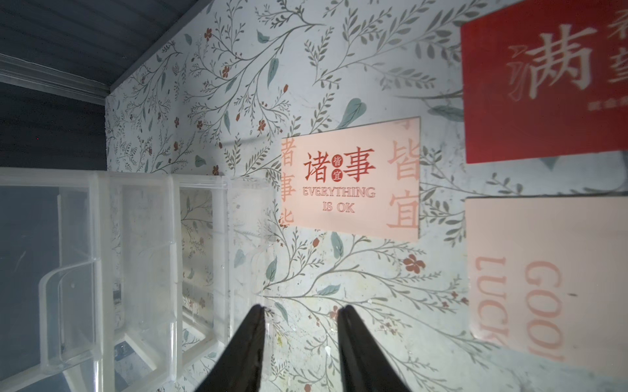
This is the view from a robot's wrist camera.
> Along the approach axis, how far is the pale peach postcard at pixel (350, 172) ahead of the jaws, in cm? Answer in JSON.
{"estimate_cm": 13.2}
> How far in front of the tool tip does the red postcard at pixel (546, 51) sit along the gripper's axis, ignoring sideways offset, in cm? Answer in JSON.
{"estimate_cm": 9.2}
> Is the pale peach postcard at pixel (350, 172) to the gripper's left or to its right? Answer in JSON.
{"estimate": "right"}
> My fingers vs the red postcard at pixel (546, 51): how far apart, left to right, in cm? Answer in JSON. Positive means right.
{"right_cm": 14.5}
